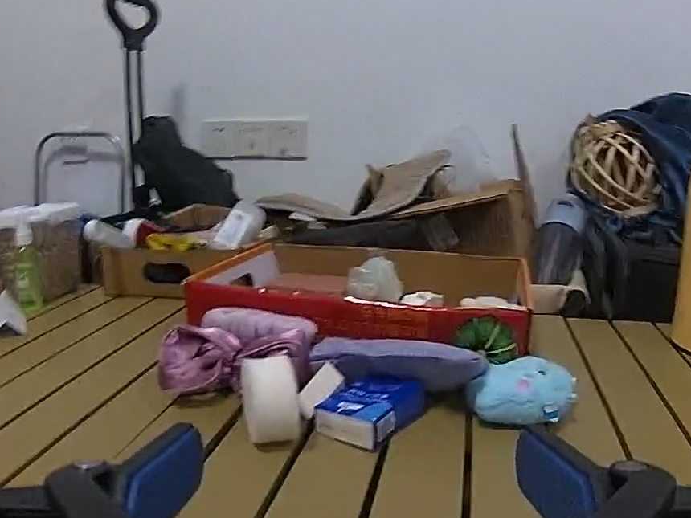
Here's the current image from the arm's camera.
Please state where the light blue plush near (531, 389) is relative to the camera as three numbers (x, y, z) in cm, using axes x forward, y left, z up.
(42.5, -12.3, -7.0)
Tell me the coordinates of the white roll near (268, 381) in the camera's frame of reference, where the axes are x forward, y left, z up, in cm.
(39.2, 6.3, -5.8)
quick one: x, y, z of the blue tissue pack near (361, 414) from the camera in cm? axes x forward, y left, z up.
(40.9, 0.1, -8.4)
